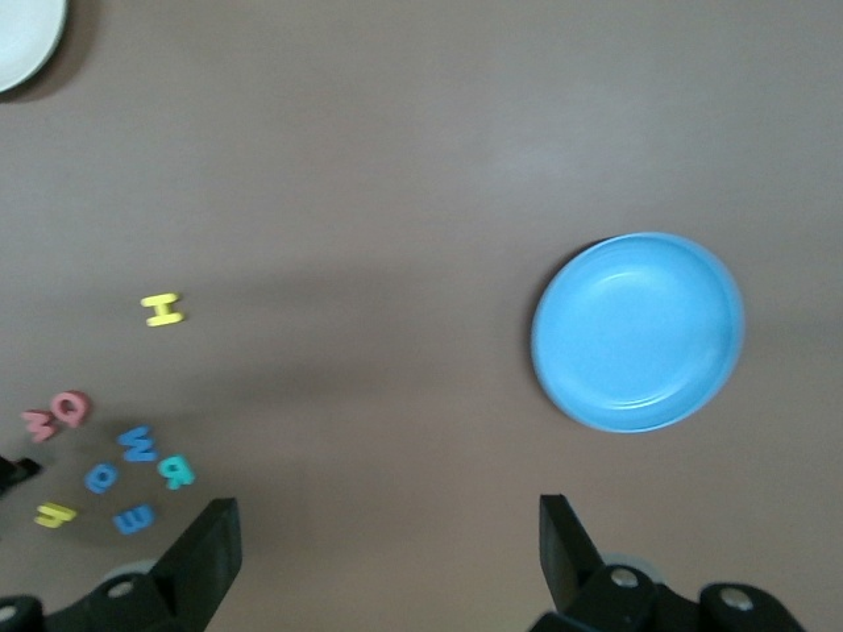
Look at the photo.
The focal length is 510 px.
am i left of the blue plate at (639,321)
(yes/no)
yes
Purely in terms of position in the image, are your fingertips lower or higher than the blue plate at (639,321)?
lower
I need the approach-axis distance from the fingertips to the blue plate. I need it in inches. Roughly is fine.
13
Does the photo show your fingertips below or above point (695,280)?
below
